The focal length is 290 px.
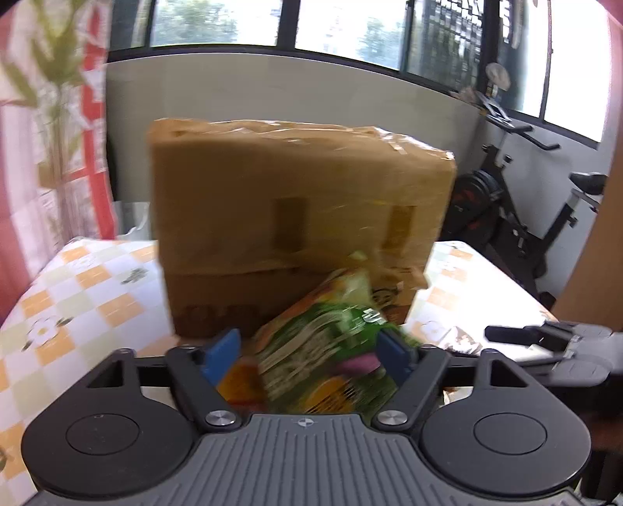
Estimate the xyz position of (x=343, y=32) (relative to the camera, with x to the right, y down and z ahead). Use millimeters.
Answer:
(210, -1309, 1250)

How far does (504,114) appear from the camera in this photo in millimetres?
1241

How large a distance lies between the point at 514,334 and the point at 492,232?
58.73 inches

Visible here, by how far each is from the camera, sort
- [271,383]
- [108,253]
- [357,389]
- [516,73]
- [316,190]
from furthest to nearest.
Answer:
[516,73] → [108,253] → [316,190] → [271,383] → [357,389]

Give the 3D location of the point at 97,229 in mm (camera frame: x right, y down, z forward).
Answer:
(-541, -89, 610)

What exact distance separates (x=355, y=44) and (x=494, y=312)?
1620mm

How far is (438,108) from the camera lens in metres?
1.491

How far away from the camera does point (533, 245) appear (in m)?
1.127

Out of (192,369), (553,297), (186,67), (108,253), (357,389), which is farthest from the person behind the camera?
(553,297)

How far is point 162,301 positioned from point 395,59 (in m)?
1.832

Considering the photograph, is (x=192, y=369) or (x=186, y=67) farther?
(x=186, y=67)

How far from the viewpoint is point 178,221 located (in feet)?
0.741

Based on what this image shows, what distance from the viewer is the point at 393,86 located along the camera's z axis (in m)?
1.368

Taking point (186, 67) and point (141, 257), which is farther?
point (186, 67)

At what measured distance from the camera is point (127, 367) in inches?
3.01

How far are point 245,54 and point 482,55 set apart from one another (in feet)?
5.706

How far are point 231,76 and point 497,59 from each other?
74.74 inches

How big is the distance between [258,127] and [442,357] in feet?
0.673

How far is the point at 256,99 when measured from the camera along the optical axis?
4.041 feet

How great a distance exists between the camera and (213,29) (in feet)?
3.537

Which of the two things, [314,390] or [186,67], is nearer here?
[314,390]

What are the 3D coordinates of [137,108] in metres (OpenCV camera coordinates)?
(-0.797, -0.734, 1.059)

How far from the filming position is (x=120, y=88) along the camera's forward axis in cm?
97.2
